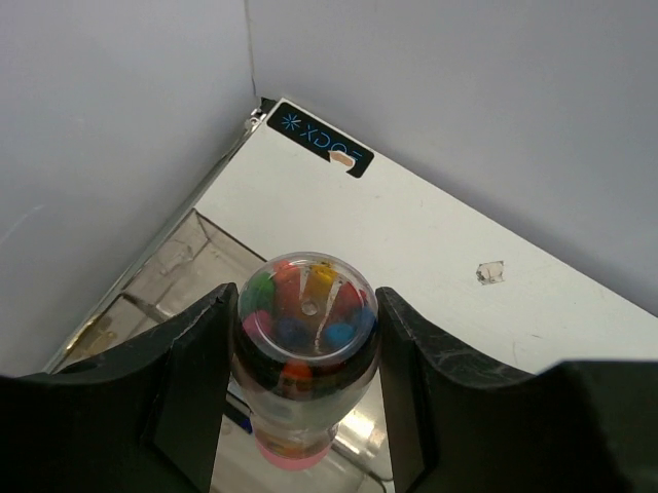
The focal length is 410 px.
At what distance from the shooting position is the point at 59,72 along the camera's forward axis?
0.21 meters

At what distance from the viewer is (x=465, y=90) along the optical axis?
11.69 inches

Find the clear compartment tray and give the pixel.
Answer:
[170,262]

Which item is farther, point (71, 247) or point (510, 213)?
point (510, 213)

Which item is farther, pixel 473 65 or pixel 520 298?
pixel 520 298

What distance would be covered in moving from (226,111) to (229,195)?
87 millimetres

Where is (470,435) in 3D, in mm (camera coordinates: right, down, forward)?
(21, 26, 56)

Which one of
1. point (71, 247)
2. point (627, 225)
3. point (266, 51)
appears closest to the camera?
point (71, 247)

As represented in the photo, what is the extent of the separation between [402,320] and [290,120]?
0.34 metres

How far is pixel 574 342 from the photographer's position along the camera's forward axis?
0.37m

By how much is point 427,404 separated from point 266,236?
0.30 m

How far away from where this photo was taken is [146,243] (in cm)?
37.0

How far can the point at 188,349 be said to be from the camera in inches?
3.71

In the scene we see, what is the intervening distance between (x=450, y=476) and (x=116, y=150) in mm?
295

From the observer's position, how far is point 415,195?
397 mm

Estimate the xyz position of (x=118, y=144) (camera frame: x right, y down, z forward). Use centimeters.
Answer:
(-14.3, -7.5, 28.3)

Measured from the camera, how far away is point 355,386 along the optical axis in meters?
0.12

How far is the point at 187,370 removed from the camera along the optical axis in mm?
94
